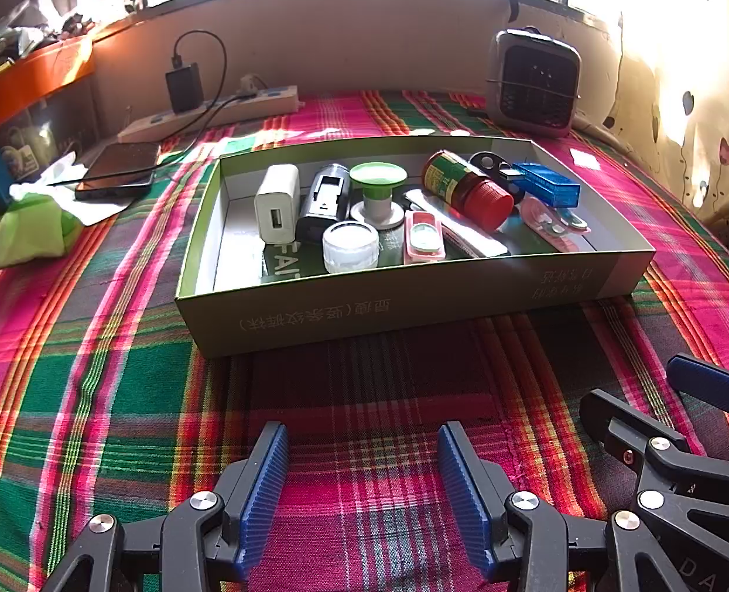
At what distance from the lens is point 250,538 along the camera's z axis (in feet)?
0.216

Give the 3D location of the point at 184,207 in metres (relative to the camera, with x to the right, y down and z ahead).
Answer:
(-0.133, -0.069, 0.241)

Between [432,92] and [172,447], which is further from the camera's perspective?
[432,92]

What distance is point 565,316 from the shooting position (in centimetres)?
16.6

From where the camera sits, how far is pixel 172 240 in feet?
0.705

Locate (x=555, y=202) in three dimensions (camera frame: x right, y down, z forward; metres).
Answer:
(0.115, -0.060, 0.193)

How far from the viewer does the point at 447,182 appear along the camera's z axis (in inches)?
8.36

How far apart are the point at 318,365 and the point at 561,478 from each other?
108 millimetres

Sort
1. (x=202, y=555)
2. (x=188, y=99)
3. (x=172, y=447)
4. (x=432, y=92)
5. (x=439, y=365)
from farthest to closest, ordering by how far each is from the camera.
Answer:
(x=432, y=92) → (x=188, y=99) → (x=439, y=365) → (x=172, y=447) → (x=202, y=555)

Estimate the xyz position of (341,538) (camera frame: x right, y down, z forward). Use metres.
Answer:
(-0.007, 0.077, 0.096)

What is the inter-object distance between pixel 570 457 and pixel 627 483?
3.1 centimetres

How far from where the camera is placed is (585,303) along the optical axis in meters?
0.173

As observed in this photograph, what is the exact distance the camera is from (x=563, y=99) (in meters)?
0.350

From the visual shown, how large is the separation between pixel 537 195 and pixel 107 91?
2.255 ft

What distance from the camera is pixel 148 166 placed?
0.975 ft

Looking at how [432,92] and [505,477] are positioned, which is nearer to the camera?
[505,477]

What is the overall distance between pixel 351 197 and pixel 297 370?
0.138 m

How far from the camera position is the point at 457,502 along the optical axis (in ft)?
0.282

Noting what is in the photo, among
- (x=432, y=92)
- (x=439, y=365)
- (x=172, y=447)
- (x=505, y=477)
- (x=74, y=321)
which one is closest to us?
(x=505, y=477)

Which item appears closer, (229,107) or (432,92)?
(229,107)

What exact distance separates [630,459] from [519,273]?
0.291 feet

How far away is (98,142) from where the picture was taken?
19.03 inches

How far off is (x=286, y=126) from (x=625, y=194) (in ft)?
1.227
